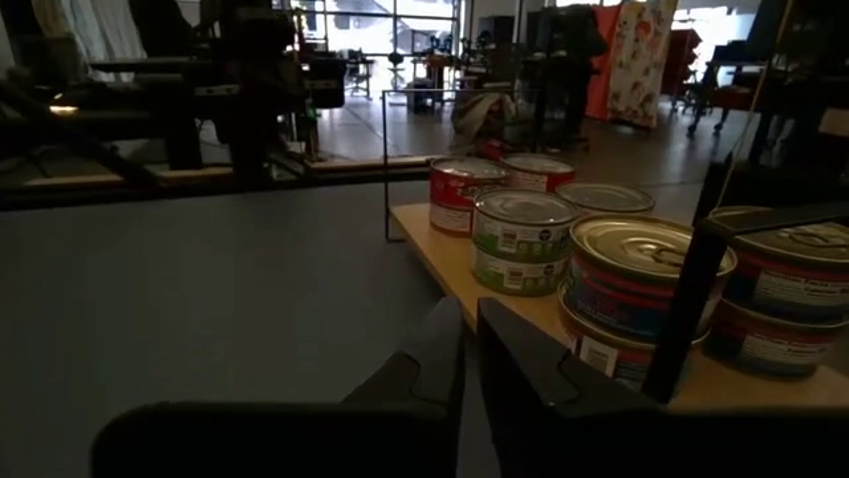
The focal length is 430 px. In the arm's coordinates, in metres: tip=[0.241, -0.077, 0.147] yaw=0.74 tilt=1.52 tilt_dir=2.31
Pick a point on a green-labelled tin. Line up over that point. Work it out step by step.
Green-labelled tin: pixel (523, 218)
Spot straight below the gripper: below the image
Error right in the image ≈ 0.062 m
Error up in the image ≈ 0.214 m
Image right, in the arm's axes = (cos(yaw), sin(yaw)) = (cos(0.74), sin(0.74)) = (0.738, 0.674)
Image up, in the arm's axes = (-sin(yaw), cos(yaw)) = (-0.674, 0.738)
Move = error right * image right + error up * image up = 0.062 * (0.738, 0.674) + 0.214 * (-0.674, 0.738) = (-0.098, 0.200) m
Goal = tip + move = (0.241, -0.077) + (-0.098, 0.200) = (0.143, 0.123) m
Length of the move = sqrt((-0.098)^2 + 0.200^2) = 0.223 m
Lined up before moving (within 0.02 m)? 0.223 >= 0.02, so no
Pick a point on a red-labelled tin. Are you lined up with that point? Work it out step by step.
Red-labelled tin: pixel (464, 177)
Spot straight below the gripper: below the image
Error right in the image ≈ 0.027 m
Error up in the image ≈ 0.330 m
Image right, in the arm's axes = (cos(yaw), sin(yaw)) = (cos(0.74), sin(0.74)) = (0.738, 0.674)
Image up, in the arm's axes = (-sin(yaw), cos(yaw)) = (-0.674, 0.738)
Move = error right * image right + error up * image up = 0.027 * (0.738, 0.674) + 0.330 * (-0.674, 0.738) = (-0.202, 0.262) m
Goal = tip + move = (0.241, -0.077) + (-0.202, 0.262) = (0.039, 0.185) m
Length of the move = sqrt((-0.202)^2 + 0.262^2) = 0.331 m
Lined up (within 0.02 m)? 0.331 >= 0.02, so no
